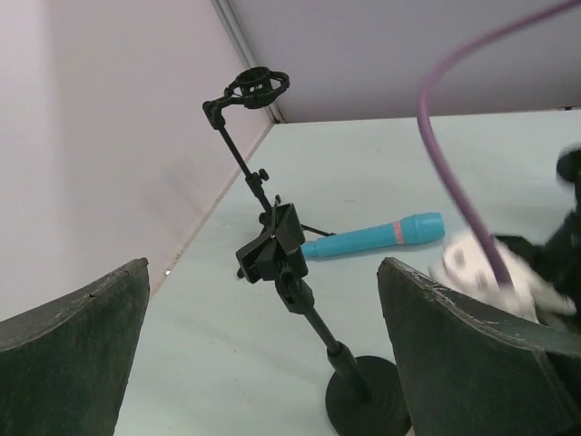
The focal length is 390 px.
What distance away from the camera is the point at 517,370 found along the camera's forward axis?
0.068 metres

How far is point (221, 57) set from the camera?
0.907m

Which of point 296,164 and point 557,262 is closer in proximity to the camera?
point 557,262

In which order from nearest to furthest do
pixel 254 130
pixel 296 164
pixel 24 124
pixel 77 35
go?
pixel 24 124, pixel 77 35, pixel 296 164, pixel 254 130

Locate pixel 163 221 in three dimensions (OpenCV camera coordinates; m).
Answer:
(-0.268, 0.007, 0.810)

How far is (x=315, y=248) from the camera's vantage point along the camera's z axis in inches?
26.09

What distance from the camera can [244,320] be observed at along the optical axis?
648 millimetres

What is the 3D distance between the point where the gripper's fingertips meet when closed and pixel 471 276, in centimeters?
15.0

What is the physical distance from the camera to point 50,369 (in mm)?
79

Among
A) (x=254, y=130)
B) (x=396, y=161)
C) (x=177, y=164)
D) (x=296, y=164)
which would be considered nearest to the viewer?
(x=396, y=161)

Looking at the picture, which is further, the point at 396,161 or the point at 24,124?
the point at 396,161

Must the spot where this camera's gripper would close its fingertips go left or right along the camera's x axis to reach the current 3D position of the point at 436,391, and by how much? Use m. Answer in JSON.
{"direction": "right", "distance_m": 0.047}

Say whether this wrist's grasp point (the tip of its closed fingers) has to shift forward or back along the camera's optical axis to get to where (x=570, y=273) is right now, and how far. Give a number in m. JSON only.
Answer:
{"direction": "forward", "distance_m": 0.111}

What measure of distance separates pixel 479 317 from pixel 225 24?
0.959m

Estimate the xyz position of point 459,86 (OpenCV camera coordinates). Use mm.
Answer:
(340, -264, 805)

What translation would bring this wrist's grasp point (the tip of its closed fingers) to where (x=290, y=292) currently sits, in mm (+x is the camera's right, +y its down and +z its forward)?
(11, 38, 156)

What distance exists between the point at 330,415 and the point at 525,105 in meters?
0.681

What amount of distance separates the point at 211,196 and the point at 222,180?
5.6 cm

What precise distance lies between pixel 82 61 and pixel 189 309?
1.543 ft

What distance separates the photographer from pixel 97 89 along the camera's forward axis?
665 mm

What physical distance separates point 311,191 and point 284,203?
0.200 ft

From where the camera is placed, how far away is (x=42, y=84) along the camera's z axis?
0.589 metres

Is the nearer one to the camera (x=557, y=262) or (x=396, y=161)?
(x=557, y=262)

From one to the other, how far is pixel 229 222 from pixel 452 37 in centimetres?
56.2

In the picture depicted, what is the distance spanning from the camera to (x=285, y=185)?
2.770 feet

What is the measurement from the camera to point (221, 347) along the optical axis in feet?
2.058

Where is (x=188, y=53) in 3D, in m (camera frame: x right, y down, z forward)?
(-0.221, -0.354, 0.825)
